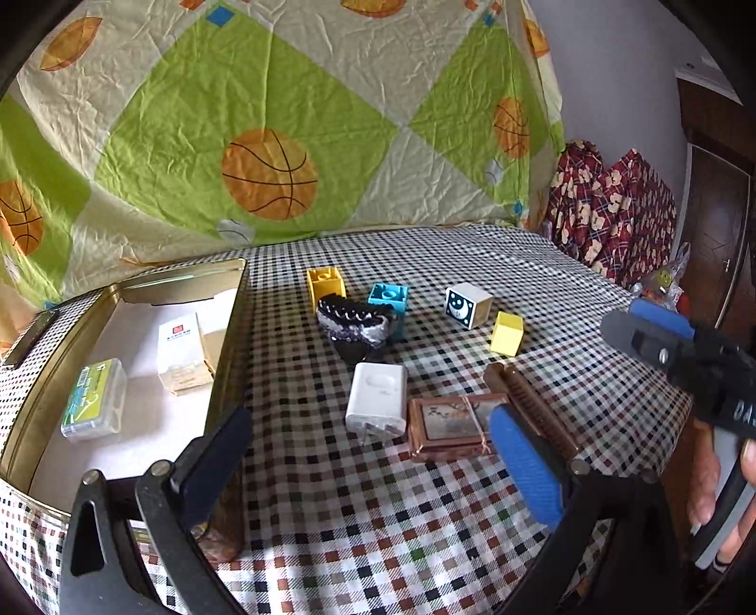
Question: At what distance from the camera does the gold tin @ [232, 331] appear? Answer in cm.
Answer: 19.5 cm

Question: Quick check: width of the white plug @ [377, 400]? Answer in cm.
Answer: 3.7 cm

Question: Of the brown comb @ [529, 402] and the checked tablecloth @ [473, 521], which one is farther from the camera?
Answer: the brown comb

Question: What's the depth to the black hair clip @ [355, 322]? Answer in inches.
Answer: 8.7 in

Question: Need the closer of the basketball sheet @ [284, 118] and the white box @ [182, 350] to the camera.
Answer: the white box

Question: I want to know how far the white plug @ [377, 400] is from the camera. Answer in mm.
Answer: 178 mm

